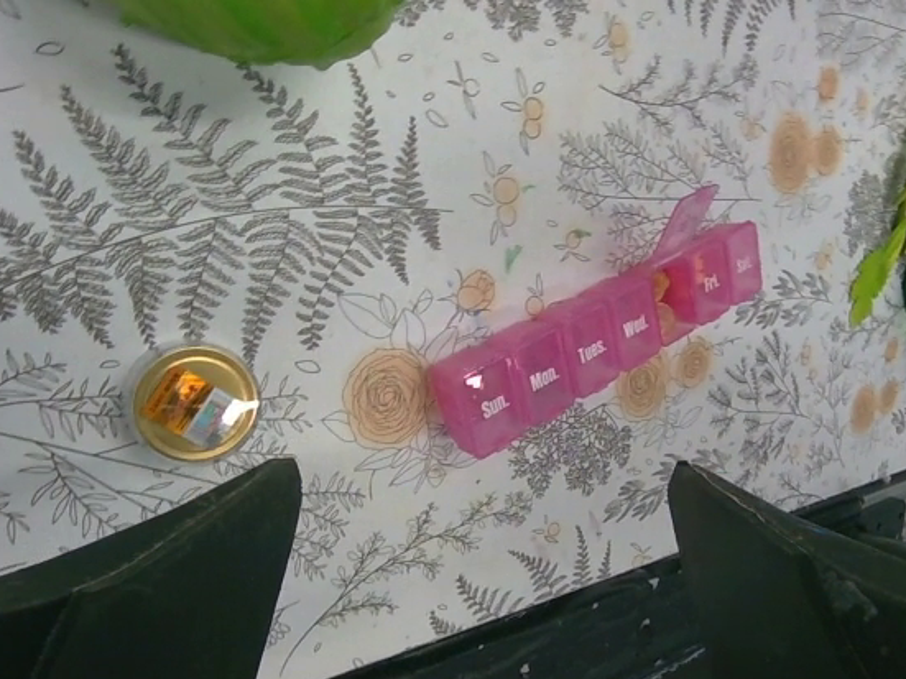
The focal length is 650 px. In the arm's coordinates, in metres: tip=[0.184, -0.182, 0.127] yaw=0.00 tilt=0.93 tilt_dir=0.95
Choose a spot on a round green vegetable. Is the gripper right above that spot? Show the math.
Round green vegetable: at (318, 33)
Going straight down, the gripper lands at: (302, 410)
Gap right in the image ~ -0.021 m (as if seen from straight overhead; perspective puts the point's pixel right of the landing spot)
Gap up in the image ~ 0.102 m
Image right, in the arm's axes = (cos(yaw), sin(yaw)) = (cos(0.00), sin(0.00)) = (1.000, 0.000)
Image up, in the arm's axes = (-sin(yaw), cos(yaw)) = (0.000, 1.000)
Move = gap right * image right + gap up * image up = -0.021 * (1.000, 0.000) + 0.102 * (0.000, 1.000) = (-0.021, 0.102) m
New position = tip + move = (0.184, -0.182) + (-0.021, 0.102) = (0.163, -0.080) m
Distance to move = sqrt((-0.021)**2 + 0.102**2) = 0.104 m
Lined up (within 0.02 m)? 0.104 >= 0.02, so no
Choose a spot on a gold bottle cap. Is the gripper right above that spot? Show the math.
Gold bottle cap: at (194, 403)
Going straight down, the gripper lands at: (302, 410)
Gap right in the image ~ -0.040 m
Gap up in the image ~ 0.008 m
Image right, in the arm's axes = (cos(yaw), sin(yaw)) = (cos(0.00), sin(0.00)) = (1.000, 0.000)
Image up, in the arm's axes = (-sin(yaw), cos(yaw)) = (0.000, 1.000)
Move = gap right * image right + gap up * image up = -0.040 * (1.000, 0.000) + 0.008 * (0.000, 1.000) = (-0.040, 0.008) m
New position = tip + move = (0.184, -0.182) + (-0.040, 0.008) = (0.144, -0.174) m
Distance to move = sqrt((-0.040)**2 + 0.008**2) = 0.041 m
Lined up (within 0.02 m)? 0.041 >= 0.02, so no
